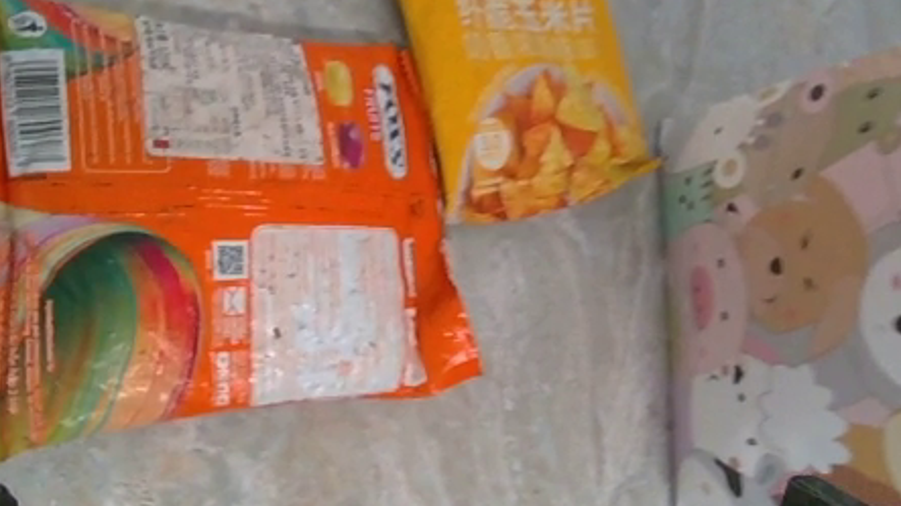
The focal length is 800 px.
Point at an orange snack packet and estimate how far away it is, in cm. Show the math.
Pixel: (208, 267)
Edge pixels: (170, 21), (228, 407)
Size in the image = sqrt((228 - 170)^2 + (407 - 21)^2) = 390 px
Real size: about 12.2 cm
Depth = focal length * real size / size in the image = 800 * 12.2 / 390 = 25.0 cm
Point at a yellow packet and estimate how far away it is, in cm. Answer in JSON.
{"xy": [521, 45], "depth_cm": 33.8}
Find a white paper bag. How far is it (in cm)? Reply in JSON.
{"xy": [875, 348], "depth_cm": 28.8}
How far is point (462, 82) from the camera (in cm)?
31.5
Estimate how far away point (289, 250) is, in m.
0.26
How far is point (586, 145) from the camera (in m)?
0.35
